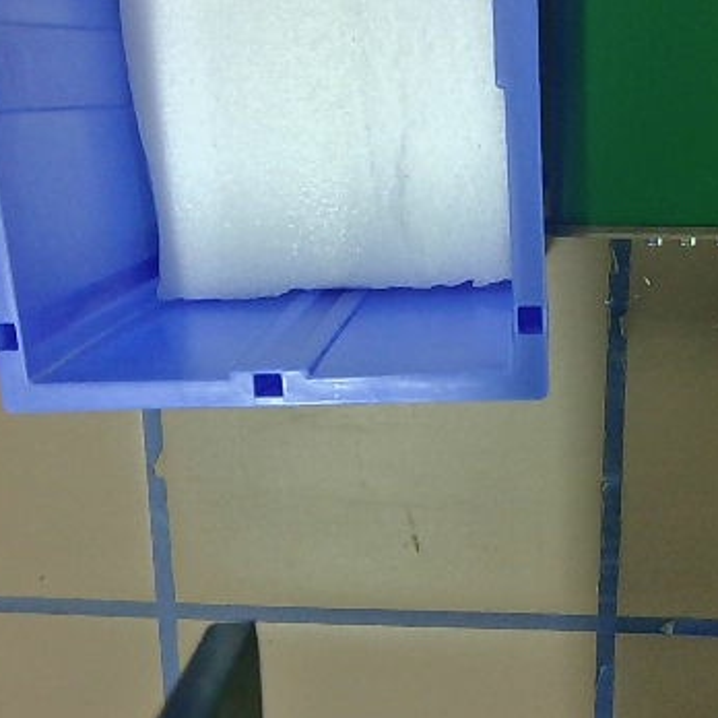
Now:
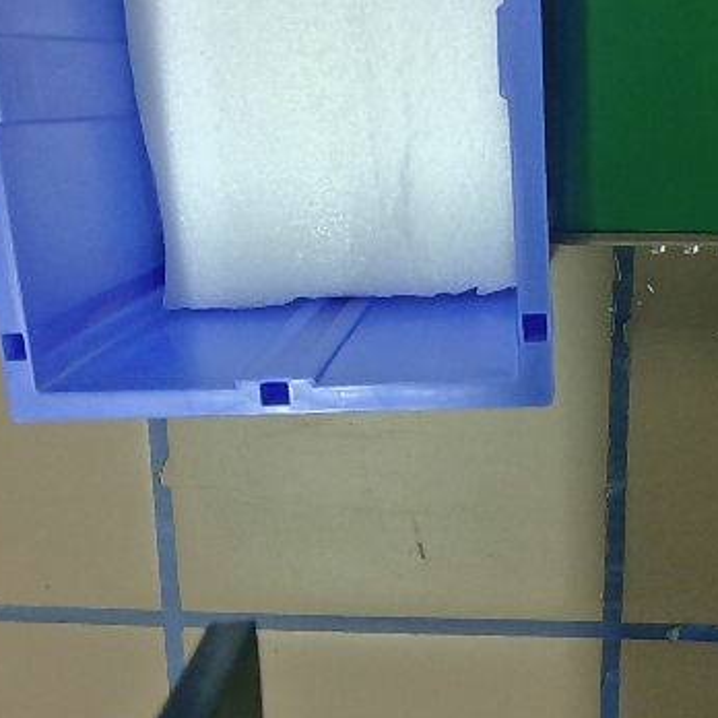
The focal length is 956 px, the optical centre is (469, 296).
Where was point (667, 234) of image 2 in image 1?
[664, 226]
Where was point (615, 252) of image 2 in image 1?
[612, 245]
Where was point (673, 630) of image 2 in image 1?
[668, 624]
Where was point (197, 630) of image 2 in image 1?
[193, 624]
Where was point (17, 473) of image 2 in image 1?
[11, 464]
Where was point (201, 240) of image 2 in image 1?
[195, 230]
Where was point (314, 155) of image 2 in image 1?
[310, 146]
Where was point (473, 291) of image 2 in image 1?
[469, 284]
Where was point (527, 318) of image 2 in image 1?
[522, 311]
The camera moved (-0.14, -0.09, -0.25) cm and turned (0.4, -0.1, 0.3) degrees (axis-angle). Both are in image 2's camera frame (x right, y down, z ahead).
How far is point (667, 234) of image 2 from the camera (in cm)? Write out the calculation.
Match in image 1: (664, 226)
Lens distortion: small
With the camera's turn undone = (664, 226) rotated by (-0.4, 0.1, -0.3) degrees = (665, 232)
Disparity in x = 665 - 667 = -2 px, too small to triangulate
Estimated depth ≈ 39.1 cm
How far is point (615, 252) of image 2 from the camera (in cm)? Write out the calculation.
Match in image 1: (612, 245)
Lens distortion: small
With the camera's turn undone = (612, 245) rotated by (-0.4, 0.1, -0.3) degrees = (613, 251)
Disparity in x = 613 - 615 = -2 px, too small to triangulate
Estimated depth ≈ 46.4 cm
